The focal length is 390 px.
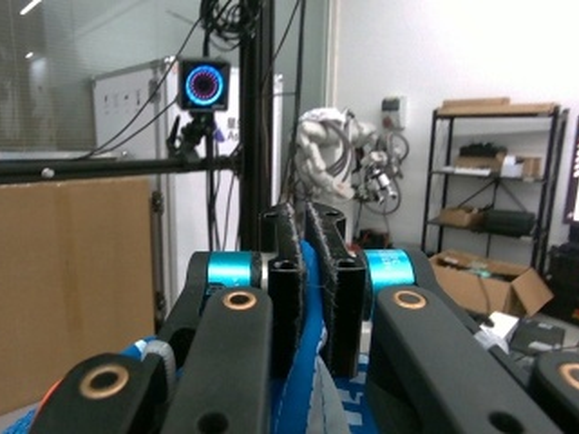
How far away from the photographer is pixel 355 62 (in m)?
3.474

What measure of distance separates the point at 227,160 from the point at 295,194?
79.17 inches

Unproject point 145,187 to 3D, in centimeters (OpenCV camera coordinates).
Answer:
(-63.9, -13.2, 170.0)

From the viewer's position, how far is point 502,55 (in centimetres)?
274.9

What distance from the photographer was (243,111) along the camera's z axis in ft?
3.893

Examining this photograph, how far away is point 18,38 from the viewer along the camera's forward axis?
6.644 feet

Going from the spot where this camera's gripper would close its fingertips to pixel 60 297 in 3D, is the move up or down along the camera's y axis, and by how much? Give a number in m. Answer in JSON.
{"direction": "down", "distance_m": 0.318}

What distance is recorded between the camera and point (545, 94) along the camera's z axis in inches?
102.77

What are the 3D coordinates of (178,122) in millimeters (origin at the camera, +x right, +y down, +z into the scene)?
(-323, -275, 1116)

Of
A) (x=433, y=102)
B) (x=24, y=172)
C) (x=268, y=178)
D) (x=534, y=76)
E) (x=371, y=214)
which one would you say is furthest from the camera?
(x=371, y=214)

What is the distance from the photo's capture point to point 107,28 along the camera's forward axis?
230.5 cm

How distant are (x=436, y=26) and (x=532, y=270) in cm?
185.9

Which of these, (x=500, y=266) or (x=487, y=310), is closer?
(x=487, y=310)

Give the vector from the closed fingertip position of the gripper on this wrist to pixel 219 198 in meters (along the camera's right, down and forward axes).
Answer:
(-0.262, -0.077, 1.344)

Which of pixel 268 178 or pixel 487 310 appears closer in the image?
pixel 268 178

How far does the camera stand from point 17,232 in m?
1.387

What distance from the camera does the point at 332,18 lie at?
11.585 ft

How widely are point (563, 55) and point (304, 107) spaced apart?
1815mm

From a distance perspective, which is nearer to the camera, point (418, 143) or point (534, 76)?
point (534, 76)

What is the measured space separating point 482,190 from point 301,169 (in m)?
1.374

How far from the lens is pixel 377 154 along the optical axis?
2.964m

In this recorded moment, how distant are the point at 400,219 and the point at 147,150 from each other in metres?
2.227

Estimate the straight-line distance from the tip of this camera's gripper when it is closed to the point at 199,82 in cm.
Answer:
95.7

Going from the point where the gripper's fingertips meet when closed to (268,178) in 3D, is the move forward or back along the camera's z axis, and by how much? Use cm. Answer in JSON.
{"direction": "forward", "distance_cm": 111.9}

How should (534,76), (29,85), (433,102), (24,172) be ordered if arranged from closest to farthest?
(24,172) < (29,85) < (534,76) < (433,102)

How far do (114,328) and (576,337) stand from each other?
240.5cm

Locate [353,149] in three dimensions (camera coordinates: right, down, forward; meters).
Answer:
(0.475, -0.509, 2.996)
